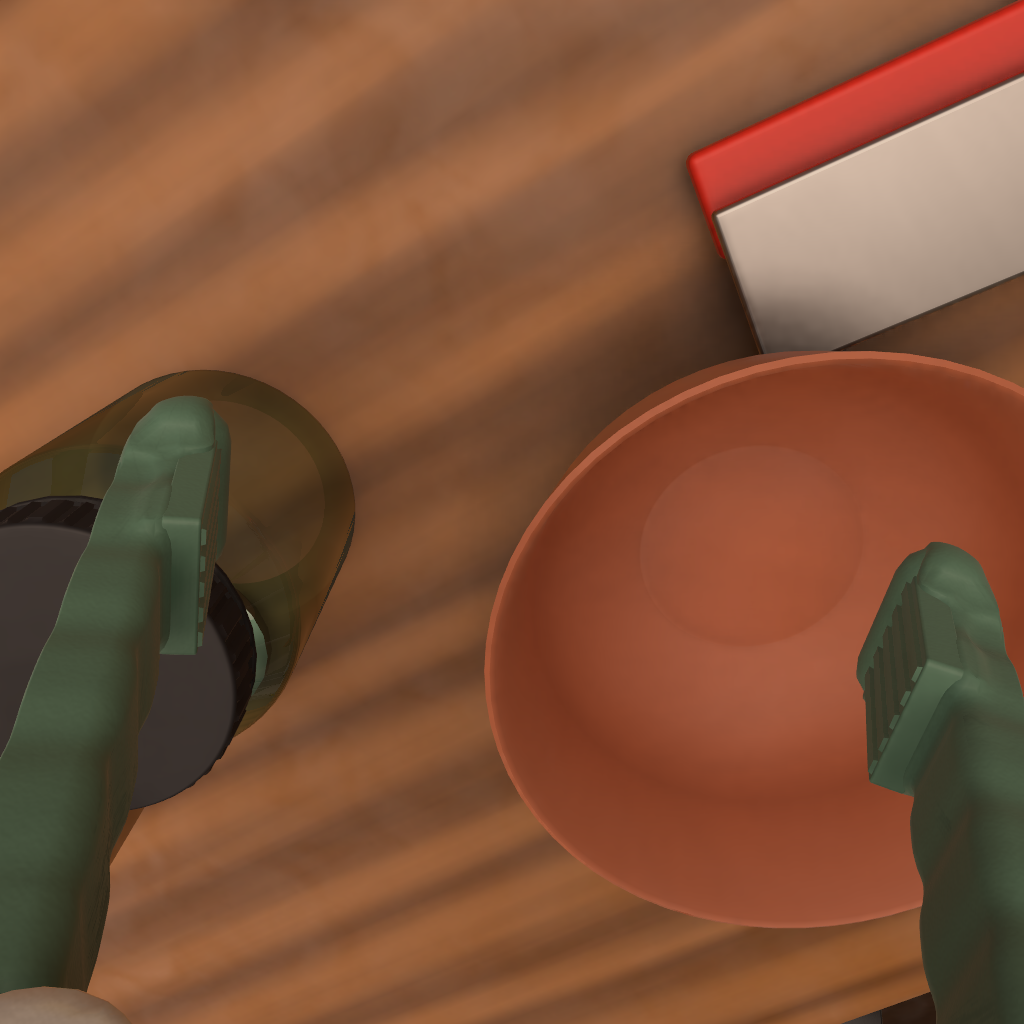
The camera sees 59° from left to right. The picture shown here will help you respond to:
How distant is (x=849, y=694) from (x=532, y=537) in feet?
0.528

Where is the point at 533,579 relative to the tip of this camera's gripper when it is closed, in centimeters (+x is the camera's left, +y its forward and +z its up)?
(0.2, 10.9, -1.5)

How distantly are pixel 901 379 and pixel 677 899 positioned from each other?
169 millimetres

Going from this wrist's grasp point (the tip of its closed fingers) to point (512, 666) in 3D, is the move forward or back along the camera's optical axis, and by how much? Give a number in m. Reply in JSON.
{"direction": "forward", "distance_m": 0.091}

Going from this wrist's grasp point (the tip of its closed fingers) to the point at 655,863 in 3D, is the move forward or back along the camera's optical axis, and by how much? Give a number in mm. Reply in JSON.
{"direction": "forward", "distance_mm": 111}

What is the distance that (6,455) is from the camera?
32.6 centimetres

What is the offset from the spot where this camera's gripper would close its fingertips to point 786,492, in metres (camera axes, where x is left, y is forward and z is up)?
(-0.086, 0.138, 0.013)

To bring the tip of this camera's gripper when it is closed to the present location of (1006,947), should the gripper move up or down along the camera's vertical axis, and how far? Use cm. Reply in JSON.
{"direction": "down", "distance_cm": 3.9}

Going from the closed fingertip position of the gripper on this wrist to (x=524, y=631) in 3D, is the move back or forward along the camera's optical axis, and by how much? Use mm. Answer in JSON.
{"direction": "forward", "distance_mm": 104}

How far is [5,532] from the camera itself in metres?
0.204

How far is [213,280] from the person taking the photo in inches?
11.80

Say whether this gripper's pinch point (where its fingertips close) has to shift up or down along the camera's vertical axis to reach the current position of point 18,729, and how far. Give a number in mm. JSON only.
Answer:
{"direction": "down", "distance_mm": 17}

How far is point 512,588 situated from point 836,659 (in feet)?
0.489

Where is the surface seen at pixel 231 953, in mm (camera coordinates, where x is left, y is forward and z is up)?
(128, 416, -202)

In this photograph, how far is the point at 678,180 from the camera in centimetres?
28.3

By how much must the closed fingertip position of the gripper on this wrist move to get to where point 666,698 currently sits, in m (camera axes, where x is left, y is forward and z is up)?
(-0.048, 0.155, -0.062)

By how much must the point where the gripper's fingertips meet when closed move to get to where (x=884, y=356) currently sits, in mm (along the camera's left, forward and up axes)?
(-78, 35, 42)

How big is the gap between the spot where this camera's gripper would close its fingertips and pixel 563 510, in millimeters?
114

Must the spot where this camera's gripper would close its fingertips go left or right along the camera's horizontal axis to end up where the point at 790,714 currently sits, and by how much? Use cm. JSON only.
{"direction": "right", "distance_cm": 9.3}

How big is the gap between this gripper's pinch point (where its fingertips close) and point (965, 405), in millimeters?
143
